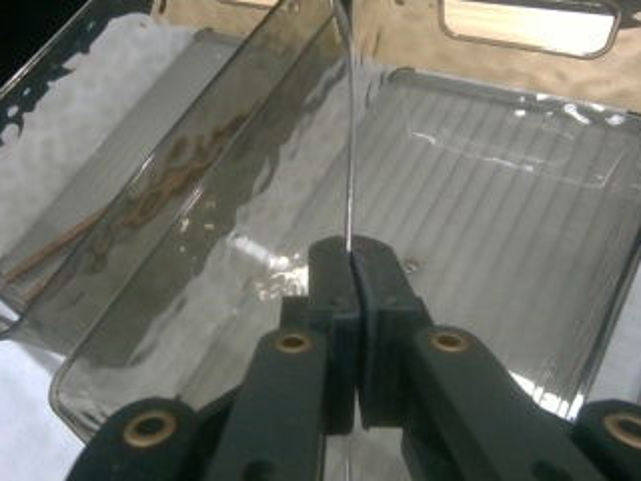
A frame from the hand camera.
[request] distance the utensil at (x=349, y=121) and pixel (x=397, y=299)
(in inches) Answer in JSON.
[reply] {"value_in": 7.9}
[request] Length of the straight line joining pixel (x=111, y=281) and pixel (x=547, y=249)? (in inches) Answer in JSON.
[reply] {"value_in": 8.3}
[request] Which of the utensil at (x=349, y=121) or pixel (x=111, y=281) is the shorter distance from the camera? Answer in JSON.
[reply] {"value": "pixel (x=111, y=281)"}
